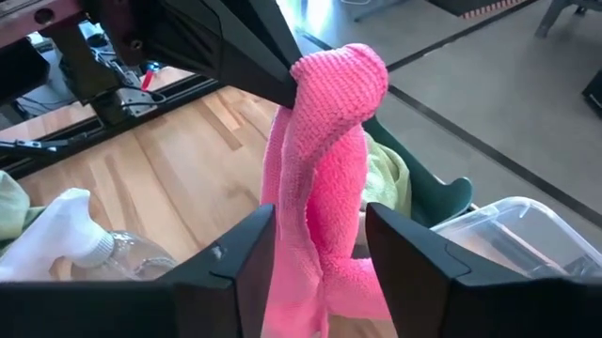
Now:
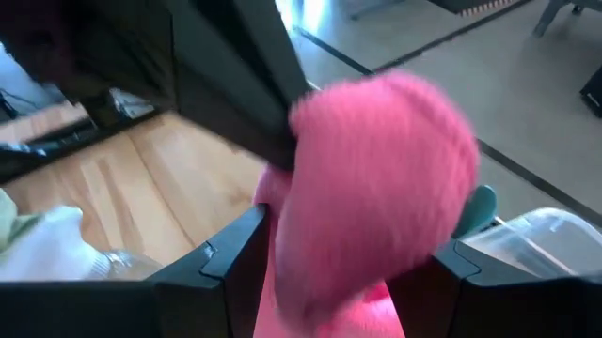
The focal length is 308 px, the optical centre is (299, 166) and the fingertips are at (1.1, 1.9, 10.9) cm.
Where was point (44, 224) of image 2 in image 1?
[56, 201]
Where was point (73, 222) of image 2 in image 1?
[82, 201]
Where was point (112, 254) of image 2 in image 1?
[116, 234]
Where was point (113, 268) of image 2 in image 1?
[117, 244]
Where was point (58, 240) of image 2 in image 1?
[69, 217]
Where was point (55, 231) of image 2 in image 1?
[67, 208]
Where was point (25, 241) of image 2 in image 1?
[38, 222]
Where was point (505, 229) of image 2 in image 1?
[479, 215]
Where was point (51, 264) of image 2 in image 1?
[62, 238]
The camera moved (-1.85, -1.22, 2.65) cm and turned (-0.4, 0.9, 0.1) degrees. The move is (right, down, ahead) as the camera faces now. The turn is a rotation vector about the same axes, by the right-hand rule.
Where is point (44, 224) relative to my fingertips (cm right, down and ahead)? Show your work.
Same point in image 1: (56, 201)
Lens distortion: small
With the camera's turn undone = (56, 201) rotated by (0.4, -0.9, -0.1) degrees = (48, 200)
Shift in y = 200 - 224 = -24 px
Pixels from centre = 200 - 166 = 34 px
Depth = (focal length * move down - pixels from centre * move ahead) / shift = (308 * (-1.22) - 34 * 2.65) / (-24) = (-375.76 - 90.1) / (-24) = -465.86 / (-24) = 19.4 cm
Right of the camera ≈ -16.3 cm
Down from the camera ≈ 3.7 cm
Offset = (right, down, depth) - fingertips = (-16.3, 3.7, 19.4) - (1.1, 1.9, 10.9) = (-17.4, 1.8, 8.5) cm
Would the fingertips close on that exact spot? no
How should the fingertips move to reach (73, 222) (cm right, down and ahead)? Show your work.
Same point in image 1: (82, 201)
Lens distortion: small
With the camera's turn undone = (82, 201) rotated by (0.4, -0.9, -0.1) degrees = (75, 200)
Shift in y = 200 - 222 = -22 px
Pixels from centre = 200 - 166 = 34 px
Depth = (focal length * move down - pixels from centre * move ahead) / shift = (308 * (-1.22) - 34 * 2.65) / (-22) = (-375.76 - 90.1) / (-22) = -465.86 / (-22) = 21.2 cm
Right of the camera ≈ -15.8 cm
Down from the camera ≈ 3.9 cm
Offset = (right, down, depth) - fingertips = (-15.8, 3.9, 21.2) - (1.1, 1.9, 10.9) = (-16.9, 2.0, 10.3) cm
Would the fingertips close on that exact spot? no
